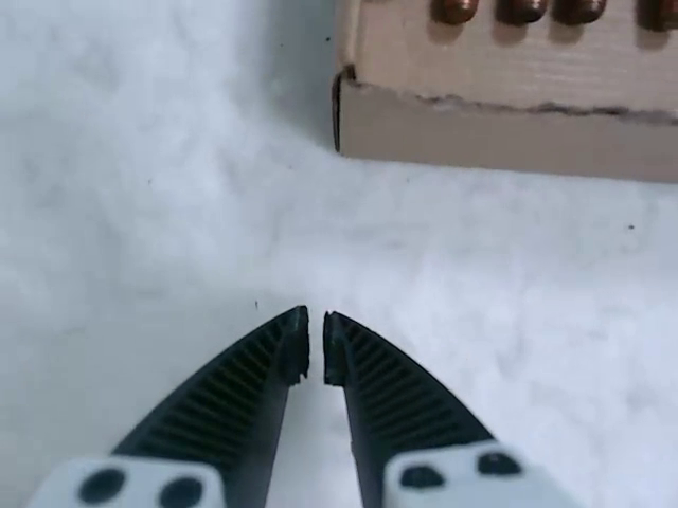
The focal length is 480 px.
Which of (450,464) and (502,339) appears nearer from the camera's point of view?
(450,464)

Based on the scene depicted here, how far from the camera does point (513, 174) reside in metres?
0.142

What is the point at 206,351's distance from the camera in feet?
0.448

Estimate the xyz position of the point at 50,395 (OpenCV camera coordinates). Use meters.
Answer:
(-0.084, 0.040, 0.135)

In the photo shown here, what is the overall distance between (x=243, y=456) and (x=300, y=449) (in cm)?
5.5

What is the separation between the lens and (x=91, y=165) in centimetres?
14.2

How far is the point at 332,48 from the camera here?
145 millimetres

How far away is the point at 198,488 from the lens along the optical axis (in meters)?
0.070

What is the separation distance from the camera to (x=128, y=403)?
13.5 centimetres

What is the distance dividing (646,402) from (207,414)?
0.121m

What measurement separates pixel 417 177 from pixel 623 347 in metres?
0.076

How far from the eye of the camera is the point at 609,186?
0.462 ft

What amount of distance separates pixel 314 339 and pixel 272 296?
0.056ft

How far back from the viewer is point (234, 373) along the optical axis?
104mm

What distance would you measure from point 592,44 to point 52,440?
0.194 meters

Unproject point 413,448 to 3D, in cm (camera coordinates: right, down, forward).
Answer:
(1.1, 3.4, 8.3)

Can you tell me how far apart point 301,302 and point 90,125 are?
8.3 cm

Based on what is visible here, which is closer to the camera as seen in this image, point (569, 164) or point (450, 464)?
point (450, 464)

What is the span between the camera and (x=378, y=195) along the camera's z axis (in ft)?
0.461

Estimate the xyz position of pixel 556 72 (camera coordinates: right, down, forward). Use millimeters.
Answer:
(62, -54, 143)
